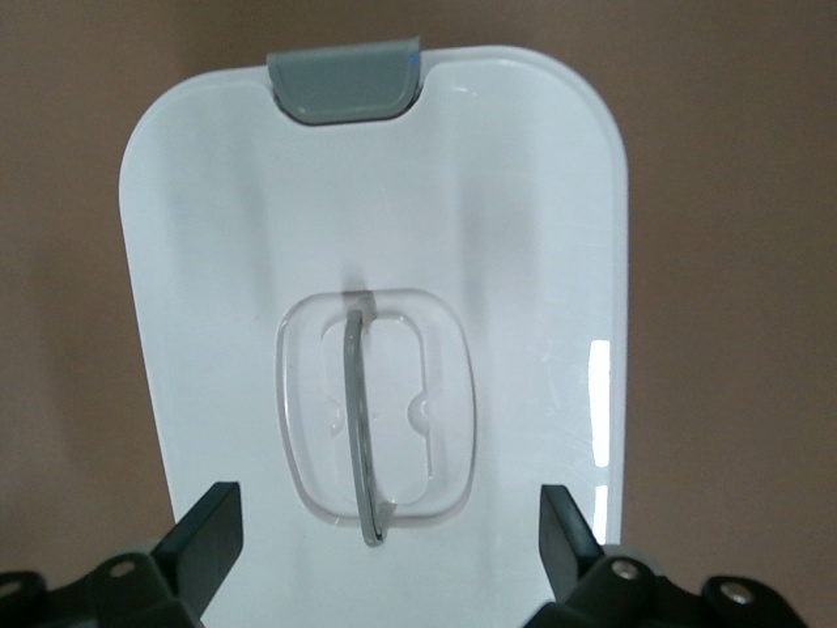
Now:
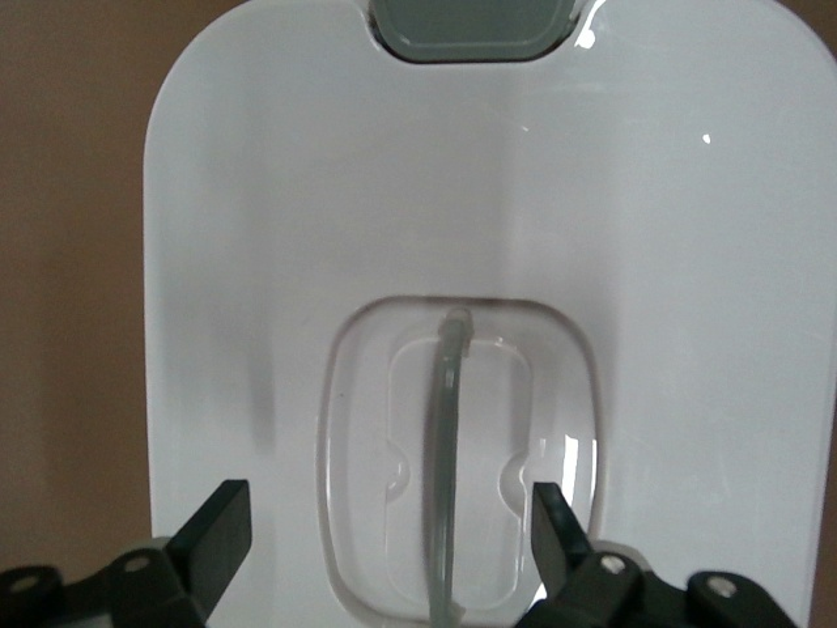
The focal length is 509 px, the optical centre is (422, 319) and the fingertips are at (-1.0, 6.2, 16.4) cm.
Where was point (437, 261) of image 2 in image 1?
[346, 266]
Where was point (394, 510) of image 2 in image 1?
[337, 443]
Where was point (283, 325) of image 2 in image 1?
[241, 321]
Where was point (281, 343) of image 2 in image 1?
[242, 334]
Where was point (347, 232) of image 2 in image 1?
[278, 250]
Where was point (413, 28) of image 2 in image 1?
[306, 100]
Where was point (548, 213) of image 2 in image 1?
[419, 228]
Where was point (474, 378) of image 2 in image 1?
[380, 344]
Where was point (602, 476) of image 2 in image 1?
[476, 405]
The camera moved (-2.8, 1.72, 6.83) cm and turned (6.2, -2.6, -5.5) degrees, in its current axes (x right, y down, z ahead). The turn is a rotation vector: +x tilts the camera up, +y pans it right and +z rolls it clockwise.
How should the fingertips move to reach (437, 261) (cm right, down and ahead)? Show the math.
Same point in image 1: (346, 266)
Lens distortion: small
Corrected for the turn = (346, 266) rotated by (-6.2, 2.6, 5.5) degrees = (373, 315)
Parallax in x = 373 − 437 = -64 px
Pixels from centre = 373 − 422 = -49 px
Depth = (focal length × move right − pixels from centre × move ahead) / parallax = (509 × (-2.8) − (-49) × 6.83) / (-64) = (-1425.2 − (-334.67)) / (-64) = -1090.53 / (-64) = 17.0 cm
Right of the camera = (x − centre x) × depth / focal length = (437 − 422) × 17.0 / 509 = 0.5 cm
Down from the camera = (y − centre y) × depth / focal length = (261 − 319) × 17.0 / 509 = -1.9 cm
From the fingertips = (right, down, depth) − fingertips = (0.5, -1.9, 17.0) − (-1.0, 6.2, 16.4) = (1.5, -8.1, 0.6) cm
Between the fingers? no
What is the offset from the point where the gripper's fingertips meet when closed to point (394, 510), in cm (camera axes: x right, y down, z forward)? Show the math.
Same point in image 1: (337, 443)
Lens distortion: small
Corrected for the turn = (337, 443) rotated by (-6.2, 2.6, 5.5) degrees = (344, 494)
Parallax in x = 344 − 394 = -50 px
Pixels from centre = 344 − 422 = -78 px
Depth = (focal length × move right − pixels from centre × move ahead) / parallax = (509 × (-2.8) − (-78) × 6.83) / (-50) = (-1425.2 − (-532.74)) / (-50) = -892.46 / (-50) = 17.8 cm
Right of the camera = (x − centre x) × depth / focal length = (394 − 422) × 17.8 / 509 = -1.0 cm
Down from the camera = (y − centre y) × depth / focal length = (510 − 319) × 17.8 / 509 = 6.7 cm
From the fingertips = (right, down, depth) − fingertips = (-1.0, 6.7, 17.8) − (-1.0, 6.2, 16.4) = (0.0, 0.5, 1.4) cm
Between the fingers? maybe
